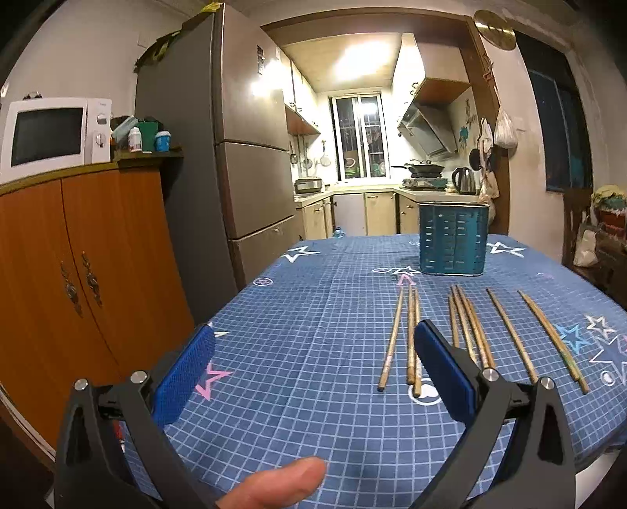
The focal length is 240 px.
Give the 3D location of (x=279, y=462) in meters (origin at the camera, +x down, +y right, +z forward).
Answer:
(0.158, -0.028, 0.136)

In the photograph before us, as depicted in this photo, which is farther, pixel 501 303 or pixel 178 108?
pixel 178 108

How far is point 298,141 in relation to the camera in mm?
3189

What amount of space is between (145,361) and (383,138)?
3.666 meters

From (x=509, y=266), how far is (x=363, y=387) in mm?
464

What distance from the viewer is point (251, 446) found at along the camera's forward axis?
150 mm

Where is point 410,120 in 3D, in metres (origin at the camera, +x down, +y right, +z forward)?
(-1.541, 1.054, 2.208)

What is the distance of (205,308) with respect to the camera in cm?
94.7

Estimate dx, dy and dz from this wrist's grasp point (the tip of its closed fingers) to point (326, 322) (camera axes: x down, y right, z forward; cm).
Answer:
(5.5, 1.6, 20.8)

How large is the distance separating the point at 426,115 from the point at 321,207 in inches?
53.65

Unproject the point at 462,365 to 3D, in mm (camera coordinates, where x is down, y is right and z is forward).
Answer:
(39, 55, 71)

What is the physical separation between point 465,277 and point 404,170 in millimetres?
3167

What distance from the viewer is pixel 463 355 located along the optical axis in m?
0.075

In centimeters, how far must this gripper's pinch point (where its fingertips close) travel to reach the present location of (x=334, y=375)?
13.7

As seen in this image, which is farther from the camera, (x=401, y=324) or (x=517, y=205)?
(x=517, y=205)

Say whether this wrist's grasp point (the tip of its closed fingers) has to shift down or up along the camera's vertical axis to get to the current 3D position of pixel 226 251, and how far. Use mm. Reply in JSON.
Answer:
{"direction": "up", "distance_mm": 61}

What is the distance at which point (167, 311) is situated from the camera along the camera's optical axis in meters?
0.747

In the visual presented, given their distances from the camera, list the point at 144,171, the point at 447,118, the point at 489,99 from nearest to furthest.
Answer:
the point at 144,171 → the point at 489,99 → the point at 447,118

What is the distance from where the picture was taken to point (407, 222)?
2.043 metres

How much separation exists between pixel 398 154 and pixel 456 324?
3.397 m

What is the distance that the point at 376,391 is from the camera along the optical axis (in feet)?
0.665

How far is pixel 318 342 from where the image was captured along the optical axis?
0.962 ft

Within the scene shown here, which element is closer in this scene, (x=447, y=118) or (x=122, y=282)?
(x=122, y=282)

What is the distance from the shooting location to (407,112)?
2.035m

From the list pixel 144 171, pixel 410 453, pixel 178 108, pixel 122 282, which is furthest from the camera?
pixel 178 108

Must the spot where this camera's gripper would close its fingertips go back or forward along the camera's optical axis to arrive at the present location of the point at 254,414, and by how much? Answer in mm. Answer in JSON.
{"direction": "forward", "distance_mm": 57}

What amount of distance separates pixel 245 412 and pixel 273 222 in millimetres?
914
